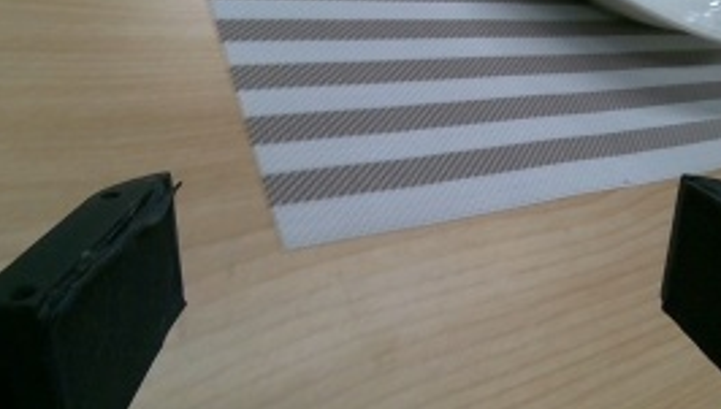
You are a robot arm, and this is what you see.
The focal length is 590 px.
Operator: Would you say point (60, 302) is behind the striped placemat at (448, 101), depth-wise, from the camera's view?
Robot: no
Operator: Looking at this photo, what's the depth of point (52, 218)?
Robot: 15.3 cm
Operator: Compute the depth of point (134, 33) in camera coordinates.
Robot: 19.2 cm
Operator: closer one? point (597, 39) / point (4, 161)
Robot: point (4, 161)
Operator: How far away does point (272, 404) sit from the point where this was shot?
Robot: 14.8 cm
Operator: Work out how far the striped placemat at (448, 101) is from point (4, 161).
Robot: 14.8 cm
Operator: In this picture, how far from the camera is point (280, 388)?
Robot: 15.0 cm
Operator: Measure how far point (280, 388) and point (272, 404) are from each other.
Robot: 0.4 cm
